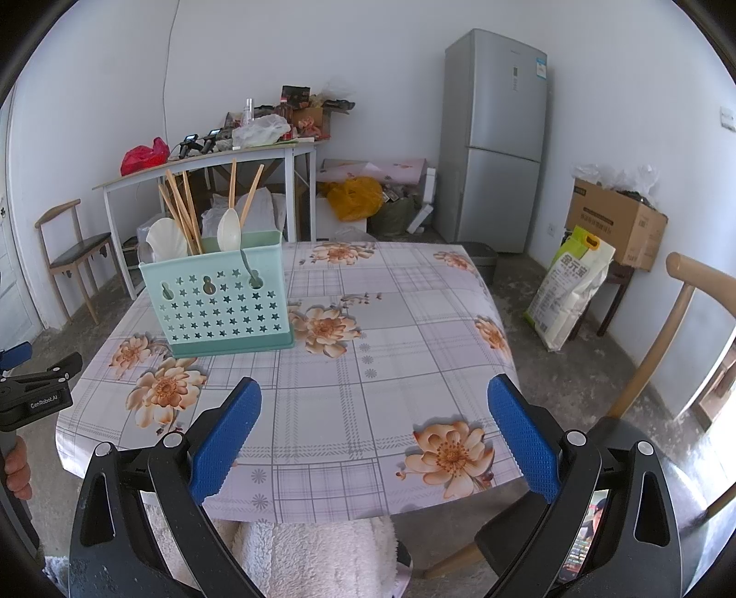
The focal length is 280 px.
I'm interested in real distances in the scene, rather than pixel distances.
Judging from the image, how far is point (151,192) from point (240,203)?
1.15 m

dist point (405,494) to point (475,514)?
0.54 m

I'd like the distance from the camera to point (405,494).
0.20 m

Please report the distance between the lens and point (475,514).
0.52 m

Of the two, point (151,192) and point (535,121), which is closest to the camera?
point (535,121)

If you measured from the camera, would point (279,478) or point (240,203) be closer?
point (279,478)

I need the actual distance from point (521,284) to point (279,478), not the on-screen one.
1.63 m

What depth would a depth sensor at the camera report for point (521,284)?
1.51 m

